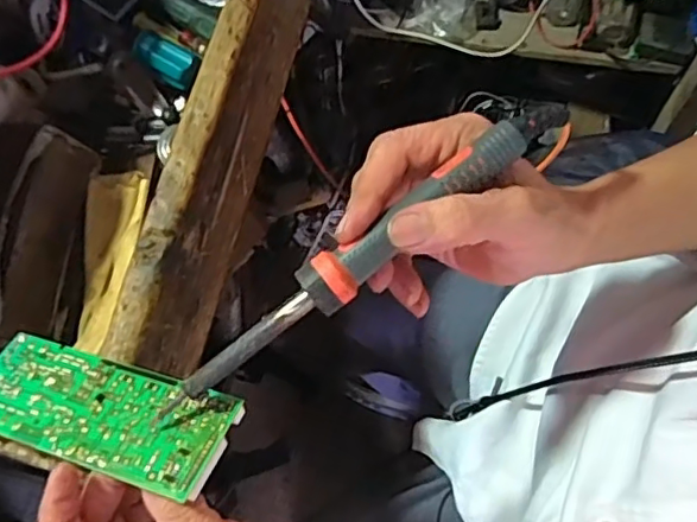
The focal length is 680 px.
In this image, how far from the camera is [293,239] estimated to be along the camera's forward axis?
1145 millimetres

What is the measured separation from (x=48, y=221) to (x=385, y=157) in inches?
10.60

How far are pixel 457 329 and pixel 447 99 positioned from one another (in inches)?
21.73

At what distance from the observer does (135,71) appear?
52.2 centimetres

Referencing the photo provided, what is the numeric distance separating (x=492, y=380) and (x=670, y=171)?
24.9 cm

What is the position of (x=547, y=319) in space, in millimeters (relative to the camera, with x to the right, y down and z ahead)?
(158, 47, 536)

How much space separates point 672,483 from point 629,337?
111mm

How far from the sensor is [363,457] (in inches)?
41.02

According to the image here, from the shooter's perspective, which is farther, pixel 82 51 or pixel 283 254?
pixel 283 254

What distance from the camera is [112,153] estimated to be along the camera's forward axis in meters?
0.52

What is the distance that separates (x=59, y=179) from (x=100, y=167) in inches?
1.27

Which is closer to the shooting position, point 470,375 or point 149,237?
point 149,237

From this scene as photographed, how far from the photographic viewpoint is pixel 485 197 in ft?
0.99

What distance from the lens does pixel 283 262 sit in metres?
1.16

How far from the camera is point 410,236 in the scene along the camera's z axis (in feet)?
0.97

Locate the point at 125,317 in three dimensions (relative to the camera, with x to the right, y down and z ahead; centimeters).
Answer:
(-12.1, 3.1, 37.0)

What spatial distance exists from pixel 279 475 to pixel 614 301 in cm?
72.6

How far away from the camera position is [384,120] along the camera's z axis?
1.05 meters

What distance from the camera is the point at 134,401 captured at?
33.4cm

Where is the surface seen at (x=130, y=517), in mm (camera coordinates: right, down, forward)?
(-106, 125, 330)

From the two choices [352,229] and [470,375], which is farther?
[470,375]

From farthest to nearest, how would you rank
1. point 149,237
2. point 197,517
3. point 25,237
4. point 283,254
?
point 283,254
point 25,237
point 149,237
point 197,517

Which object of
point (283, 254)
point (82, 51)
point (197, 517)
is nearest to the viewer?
point (197, 517)
